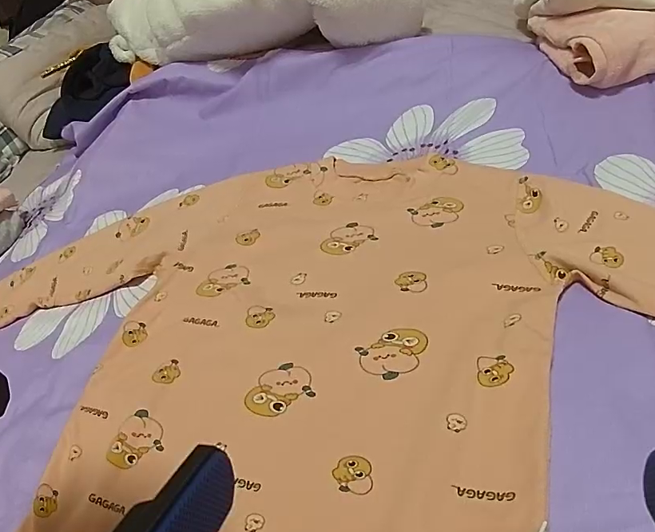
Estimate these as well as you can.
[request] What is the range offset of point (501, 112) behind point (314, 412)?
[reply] The additional distance from the camera to point (501, 112), beyond point (314, 412), is 21.2 cm.
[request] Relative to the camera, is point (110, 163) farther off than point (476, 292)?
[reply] Yes
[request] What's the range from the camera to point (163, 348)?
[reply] Measured from the camera, point (163, 348) is 38.2 cm away.
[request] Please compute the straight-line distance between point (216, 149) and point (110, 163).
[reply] The Euclidean distance from point (216, 149) to point (110, 163) measures 16.7 cm.
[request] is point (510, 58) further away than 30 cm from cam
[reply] Yes
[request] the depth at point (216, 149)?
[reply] Seen from the camera, point (216, 149) lies at a depth of 63.9 cm.
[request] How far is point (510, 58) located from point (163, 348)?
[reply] Between point (510, 58) and point (163, 348), the distance is 52.4 cm.
